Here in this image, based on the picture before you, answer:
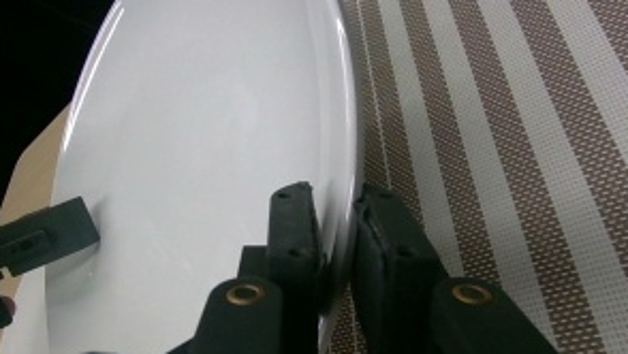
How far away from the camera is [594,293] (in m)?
0.140

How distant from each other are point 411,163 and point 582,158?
64 millimetres

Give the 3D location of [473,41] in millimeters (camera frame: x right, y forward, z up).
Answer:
(68, 205, 58)

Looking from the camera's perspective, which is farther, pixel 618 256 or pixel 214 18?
pixel 214 18

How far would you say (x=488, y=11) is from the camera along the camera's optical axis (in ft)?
0.676

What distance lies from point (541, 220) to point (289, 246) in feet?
0.372

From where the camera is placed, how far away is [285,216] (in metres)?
0.089

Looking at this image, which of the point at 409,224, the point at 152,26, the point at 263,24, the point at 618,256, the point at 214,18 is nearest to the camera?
the point at 409,224

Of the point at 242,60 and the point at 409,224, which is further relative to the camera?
the point at 242,60

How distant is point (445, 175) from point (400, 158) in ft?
0.079

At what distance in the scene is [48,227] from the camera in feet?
0.670

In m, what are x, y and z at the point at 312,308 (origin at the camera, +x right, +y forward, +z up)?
(0.000, 0.077, -0.022)

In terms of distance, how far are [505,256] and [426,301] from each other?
0.098 meters

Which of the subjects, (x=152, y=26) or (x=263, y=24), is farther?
(x=152, y=26)

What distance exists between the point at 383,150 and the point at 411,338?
143 mm

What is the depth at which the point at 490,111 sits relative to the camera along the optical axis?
7.34 inches

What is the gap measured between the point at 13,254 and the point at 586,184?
22.7 centimetres

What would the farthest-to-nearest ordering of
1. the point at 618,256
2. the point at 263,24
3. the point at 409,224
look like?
1. the point at 263,24
2. the point at 618,256
3. the point at 409,224

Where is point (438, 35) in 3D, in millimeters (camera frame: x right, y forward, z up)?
(57, 219, 65)

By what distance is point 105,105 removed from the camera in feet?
0.736

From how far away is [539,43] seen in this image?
0.185 m

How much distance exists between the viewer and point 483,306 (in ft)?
0.221

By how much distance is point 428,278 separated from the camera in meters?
0.074
